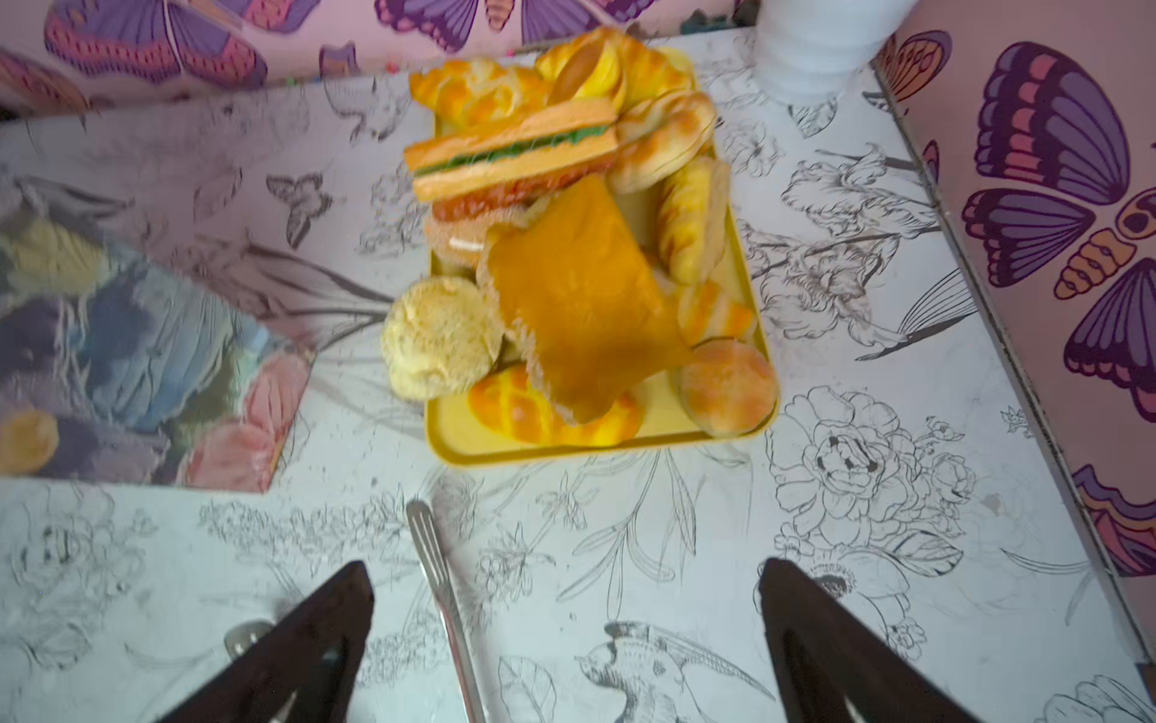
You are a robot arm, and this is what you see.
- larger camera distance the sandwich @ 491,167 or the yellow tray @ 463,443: The yellow tray
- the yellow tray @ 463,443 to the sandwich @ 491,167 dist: 18.6 cm
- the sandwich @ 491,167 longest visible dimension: 11.5 cm
